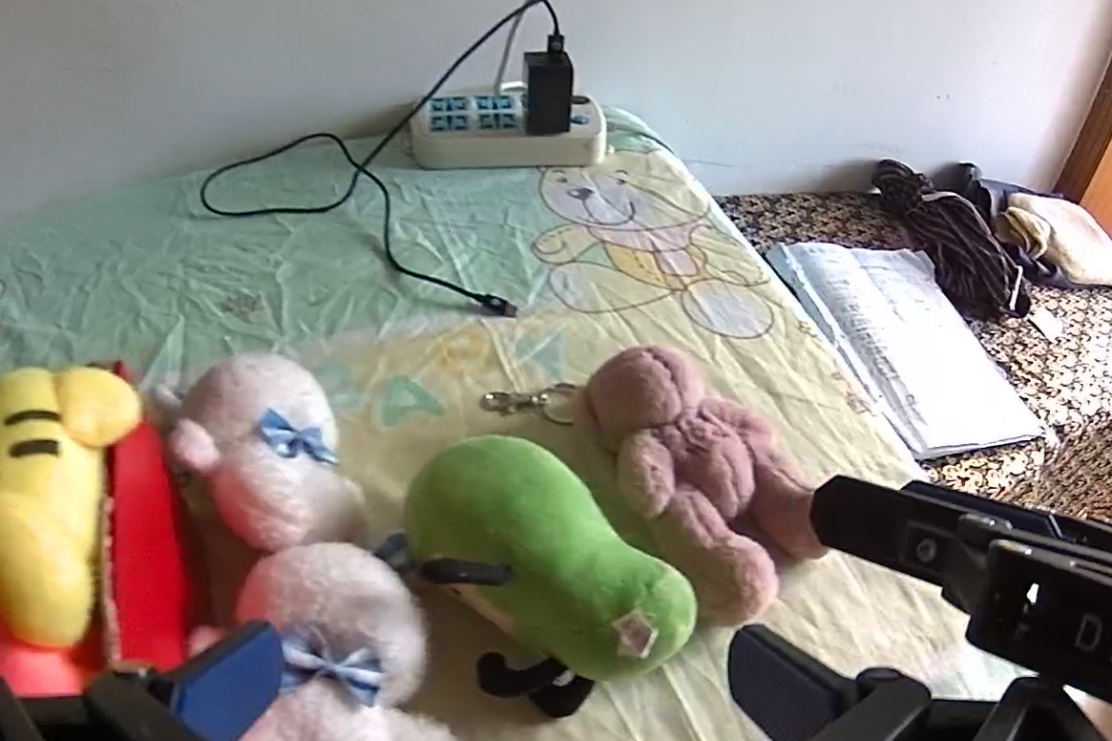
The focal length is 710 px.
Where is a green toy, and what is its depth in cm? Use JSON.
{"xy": [502, 526], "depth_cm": 27.2}
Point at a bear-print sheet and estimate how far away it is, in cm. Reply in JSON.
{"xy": [614, 254], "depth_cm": 50.8}
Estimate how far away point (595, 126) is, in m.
0.568
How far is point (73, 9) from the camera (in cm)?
41.4
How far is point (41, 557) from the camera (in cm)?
15.9
